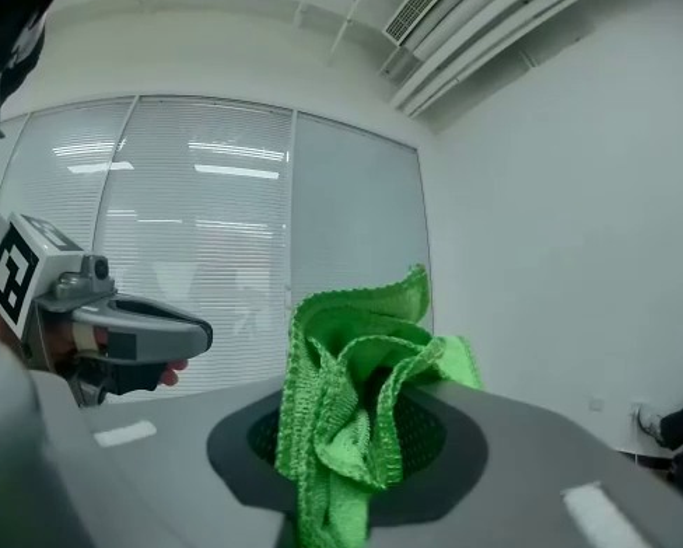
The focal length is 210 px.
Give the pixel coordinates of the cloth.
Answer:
(356, 393)

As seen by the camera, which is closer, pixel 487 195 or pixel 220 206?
pixel 220 206

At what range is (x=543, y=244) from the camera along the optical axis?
93.1 centimetres

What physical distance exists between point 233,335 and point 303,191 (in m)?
0.877

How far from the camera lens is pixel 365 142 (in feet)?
4.575

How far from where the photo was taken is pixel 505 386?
1.064 metres

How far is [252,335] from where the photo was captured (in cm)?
103.0

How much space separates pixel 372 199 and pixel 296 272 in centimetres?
71.9

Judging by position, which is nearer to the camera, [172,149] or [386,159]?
[172,149]

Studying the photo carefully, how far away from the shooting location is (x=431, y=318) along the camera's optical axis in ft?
5.018

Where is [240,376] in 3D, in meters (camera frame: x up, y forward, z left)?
(-0.525, 0.984, 0.524)

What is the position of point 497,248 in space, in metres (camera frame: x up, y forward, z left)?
(0.163, 1.201, -1.047)

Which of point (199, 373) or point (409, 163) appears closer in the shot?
point (199, 373)

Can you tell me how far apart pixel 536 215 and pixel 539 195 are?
0.128m

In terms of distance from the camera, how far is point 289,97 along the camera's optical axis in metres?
1.179

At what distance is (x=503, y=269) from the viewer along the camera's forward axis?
3.822 ft

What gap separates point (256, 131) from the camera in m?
1.086

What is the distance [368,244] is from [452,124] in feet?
4.656
